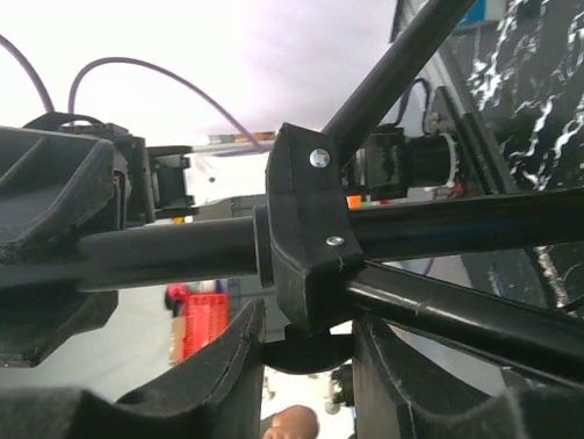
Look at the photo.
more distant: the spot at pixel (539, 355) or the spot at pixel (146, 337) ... The spot at pixel (146, 337)
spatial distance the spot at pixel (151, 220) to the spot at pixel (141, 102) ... 0.518 m
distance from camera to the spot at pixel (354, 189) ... 0.517 m
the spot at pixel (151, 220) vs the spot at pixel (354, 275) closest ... The spot at pixel (354, 275)
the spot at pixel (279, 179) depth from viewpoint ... 0.135 m
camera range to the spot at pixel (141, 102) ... 0.812 m
